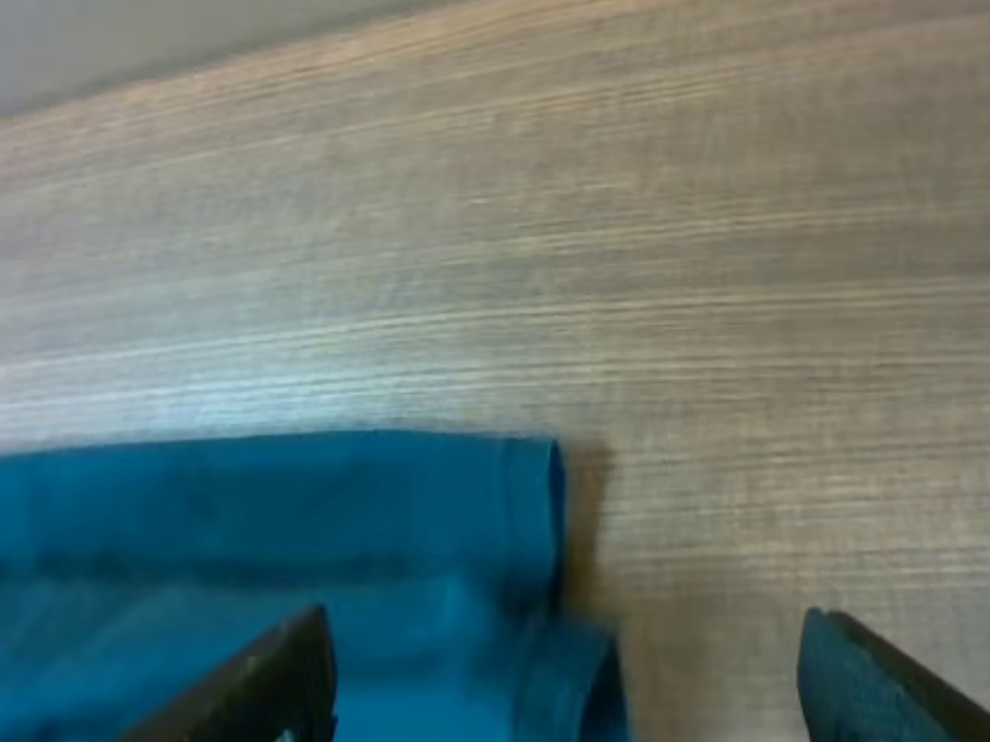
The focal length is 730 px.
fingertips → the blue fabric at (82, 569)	0.180 m
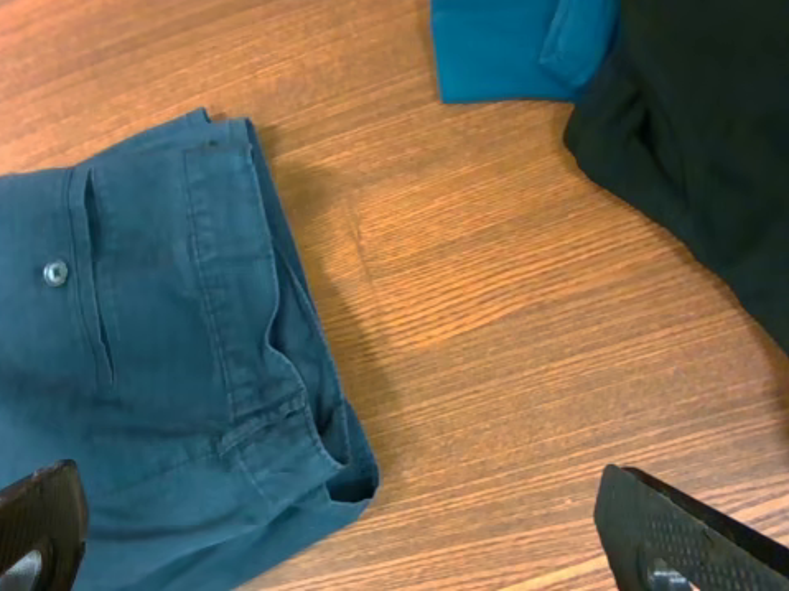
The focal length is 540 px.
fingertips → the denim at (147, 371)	0.198 m
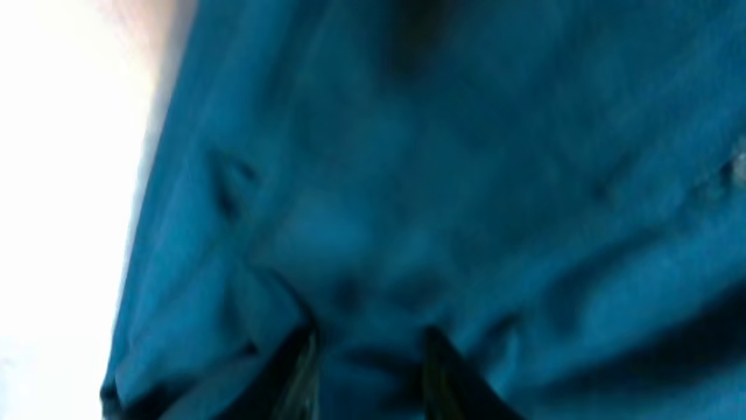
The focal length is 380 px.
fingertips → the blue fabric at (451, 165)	0.052 m
